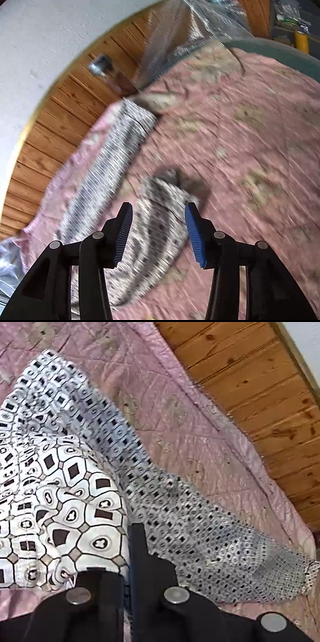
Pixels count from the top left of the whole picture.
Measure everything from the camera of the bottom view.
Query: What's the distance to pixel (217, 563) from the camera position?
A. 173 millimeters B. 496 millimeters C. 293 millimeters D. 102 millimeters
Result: B. 496 millimeters
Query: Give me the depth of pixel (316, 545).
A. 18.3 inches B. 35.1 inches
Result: B. 35.1 inches
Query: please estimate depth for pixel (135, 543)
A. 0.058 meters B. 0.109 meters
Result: B. 0.109 meters
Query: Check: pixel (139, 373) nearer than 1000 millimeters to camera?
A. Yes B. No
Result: A. Yes
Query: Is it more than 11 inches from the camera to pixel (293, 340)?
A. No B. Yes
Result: B. Yes
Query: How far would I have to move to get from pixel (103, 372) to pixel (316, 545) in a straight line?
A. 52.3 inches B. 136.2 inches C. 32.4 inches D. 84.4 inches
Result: C. 32.4 inches
